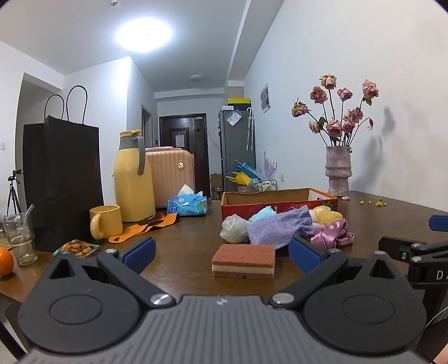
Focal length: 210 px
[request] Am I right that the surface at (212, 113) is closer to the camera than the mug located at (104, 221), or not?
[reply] No
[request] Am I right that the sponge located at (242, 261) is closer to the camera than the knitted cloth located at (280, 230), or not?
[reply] Yes
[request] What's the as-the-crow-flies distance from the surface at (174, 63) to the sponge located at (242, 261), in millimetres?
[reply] 3798 millimetres
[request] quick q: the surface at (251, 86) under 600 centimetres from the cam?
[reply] Yes
